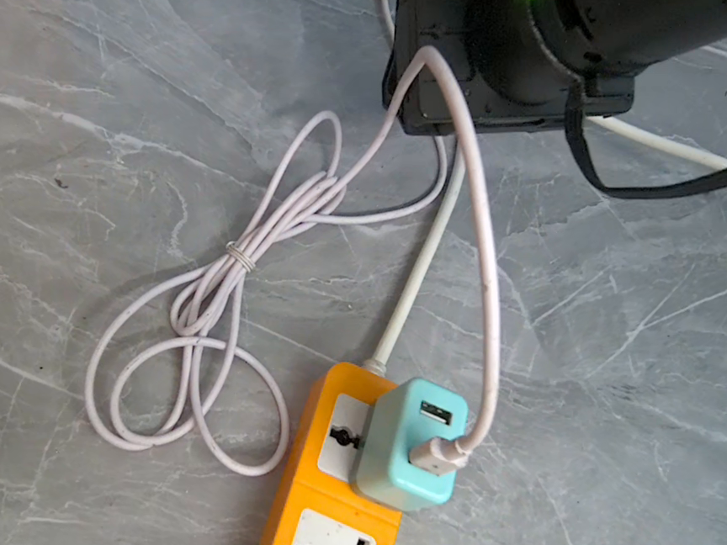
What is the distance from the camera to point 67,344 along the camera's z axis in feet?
0.812

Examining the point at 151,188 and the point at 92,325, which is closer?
the point at 92,325

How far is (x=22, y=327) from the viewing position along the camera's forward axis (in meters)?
0.243

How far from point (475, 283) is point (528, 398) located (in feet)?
0.214

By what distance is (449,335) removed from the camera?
0.317m

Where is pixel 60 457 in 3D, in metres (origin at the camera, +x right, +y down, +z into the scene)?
(-0.134, 0.077, 0.228)

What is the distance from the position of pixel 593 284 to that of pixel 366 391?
0.174 meters

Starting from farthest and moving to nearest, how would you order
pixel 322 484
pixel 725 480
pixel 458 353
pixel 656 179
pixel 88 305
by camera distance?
pixel 656 179, pixel 725 480, pixel 458 353, pixel 88 305, pixel 322 484

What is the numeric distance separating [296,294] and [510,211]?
0.147 m

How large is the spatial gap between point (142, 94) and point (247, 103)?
0.061 metres

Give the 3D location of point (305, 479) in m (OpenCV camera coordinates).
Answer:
(-0.025, 0.083, 0.233)

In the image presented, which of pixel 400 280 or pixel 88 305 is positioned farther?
pixel 400 280

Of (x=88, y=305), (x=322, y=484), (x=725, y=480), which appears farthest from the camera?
(x=725, y=480)

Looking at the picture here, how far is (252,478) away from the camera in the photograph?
0.253m

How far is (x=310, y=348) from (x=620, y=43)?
17.4 centimetres

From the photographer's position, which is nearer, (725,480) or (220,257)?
(220,257)

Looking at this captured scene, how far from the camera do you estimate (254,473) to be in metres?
0.243

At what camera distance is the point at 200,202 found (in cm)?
30.0

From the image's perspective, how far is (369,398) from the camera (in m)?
0.257

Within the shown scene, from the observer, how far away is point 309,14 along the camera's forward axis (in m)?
0.377

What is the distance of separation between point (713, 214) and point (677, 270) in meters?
0.056

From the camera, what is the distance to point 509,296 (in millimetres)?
340

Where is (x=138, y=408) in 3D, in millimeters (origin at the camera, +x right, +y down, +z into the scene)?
(-106, 60, 248)
